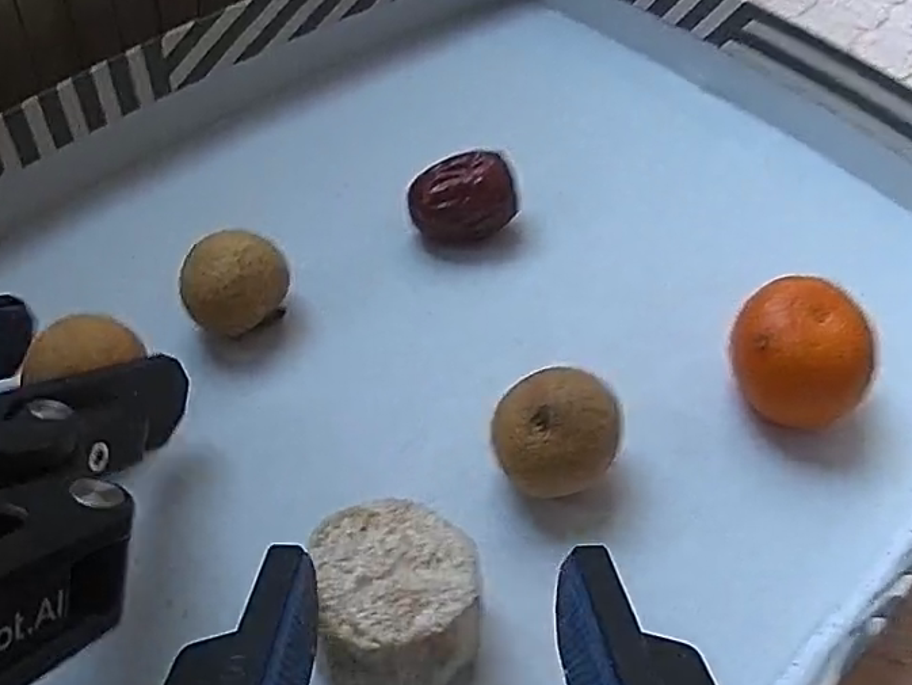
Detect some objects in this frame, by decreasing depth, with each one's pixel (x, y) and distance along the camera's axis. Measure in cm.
dried red date: [465, 198]; 19.5 cm
brown longan fruit: [232, 282]; 17.5 cm
small orange fruit: [802, 349]; 15.1 cm
brown longan fruit: [556, 433]; 14.5 cm

